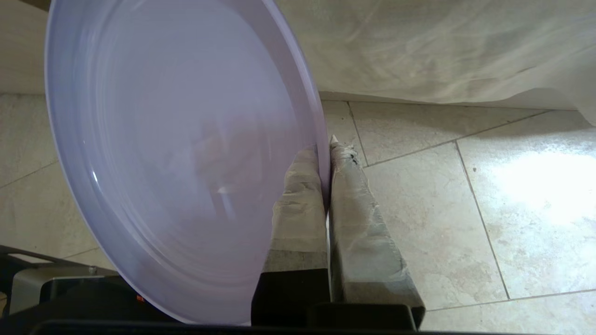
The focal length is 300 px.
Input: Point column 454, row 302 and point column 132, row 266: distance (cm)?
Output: 63.3 centimetres
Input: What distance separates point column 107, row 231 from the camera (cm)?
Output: 19.8 centimetres
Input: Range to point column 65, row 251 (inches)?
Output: 42.0 inches
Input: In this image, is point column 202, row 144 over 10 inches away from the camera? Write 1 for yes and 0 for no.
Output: 0
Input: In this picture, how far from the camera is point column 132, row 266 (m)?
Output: 0.192 metres
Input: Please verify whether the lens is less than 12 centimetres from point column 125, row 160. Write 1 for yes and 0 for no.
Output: 0
